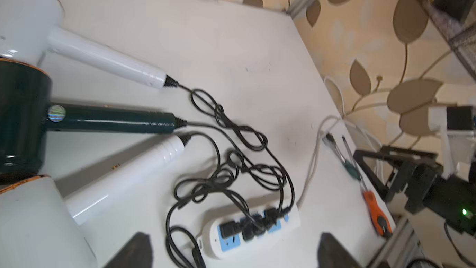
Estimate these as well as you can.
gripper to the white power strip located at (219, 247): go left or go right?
left
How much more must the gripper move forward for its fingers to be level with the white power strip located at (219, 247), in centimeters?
15.4
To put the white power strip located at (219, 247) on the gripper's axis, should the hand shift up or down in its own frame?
down
